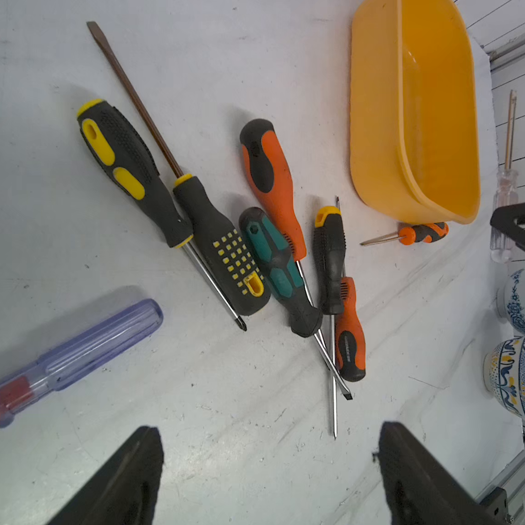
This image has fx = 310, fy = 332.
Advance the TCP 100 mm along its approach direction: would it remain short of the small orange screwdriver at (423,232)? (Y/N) Y
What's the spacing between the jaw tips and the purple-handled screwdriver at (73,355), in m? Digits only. 0.105
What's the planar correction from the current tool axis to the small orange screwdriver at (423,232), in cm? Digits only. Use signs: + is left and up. -19.3, -4.8
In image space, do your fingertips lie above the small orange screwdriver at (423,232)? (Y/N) N
